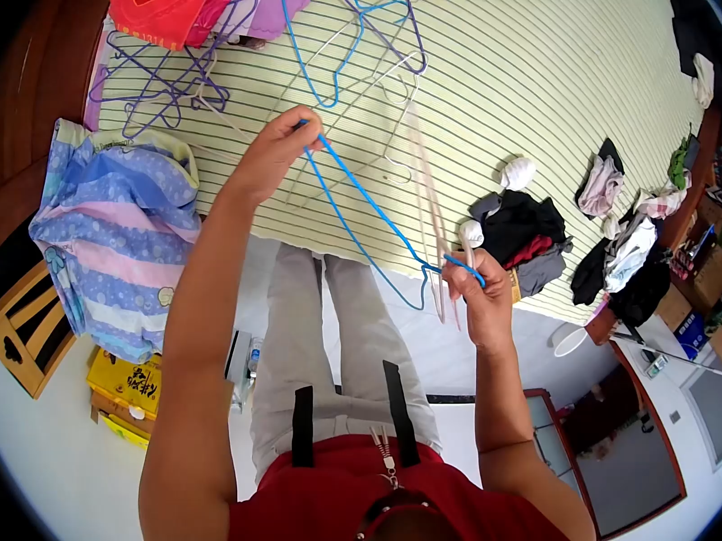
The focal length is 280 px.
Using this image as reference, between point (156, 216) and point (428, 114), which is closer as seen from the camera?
point (428, 114)

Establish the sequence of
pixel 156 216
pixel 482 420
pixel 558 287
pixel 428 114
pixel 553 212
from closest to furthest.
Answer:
1. pixel 482 420
2. pixel 428 114
3. pixel 156 216
4. pixel 553 212
5. pixel 558 287

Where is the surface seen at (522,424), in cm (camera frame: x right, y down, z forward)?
(22.5, 22.5, 30.2)

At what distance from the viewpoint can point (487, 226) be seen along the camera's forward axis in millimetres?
641

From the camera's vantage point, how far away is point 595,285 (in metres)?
0.80

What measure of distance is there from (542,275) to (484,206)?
12.65 inches

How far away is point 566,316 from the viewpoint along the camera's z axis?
3.295 feet

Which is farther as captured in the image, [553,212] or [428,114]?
[553,212]

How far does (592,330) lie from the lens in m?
1.00

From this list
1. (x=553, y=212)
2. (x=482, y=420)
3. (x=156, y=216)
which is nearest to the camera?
(x=482, y=420)

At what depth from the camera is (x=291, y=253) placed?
80.2 centimetres

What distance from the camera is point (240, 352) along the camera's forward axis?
120.4 centimetres

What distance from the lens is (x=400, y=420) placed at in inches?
13.86

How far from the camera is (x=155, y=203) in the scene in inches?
22.52

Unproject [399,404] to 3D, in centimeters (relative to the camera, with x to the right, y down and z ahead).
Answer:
(5.4, 20.1, 37.7)

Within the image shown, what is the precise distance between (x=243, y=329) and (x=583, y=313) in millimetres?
1684

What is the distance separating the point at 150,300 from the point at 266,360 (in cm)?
39.0

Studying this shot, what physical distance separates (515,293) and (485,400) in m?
0.53

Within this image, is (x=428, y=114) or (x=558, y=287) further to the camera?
(x=558, y=287)

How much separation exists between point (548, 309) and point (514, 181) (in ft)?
2.19

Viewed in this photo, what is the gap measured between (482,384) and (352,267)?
1.732 feet

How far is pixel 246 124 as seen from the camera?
478 millimetres

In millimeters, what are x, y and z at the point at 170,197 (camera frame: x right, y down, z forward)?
(-431, -156, 500)
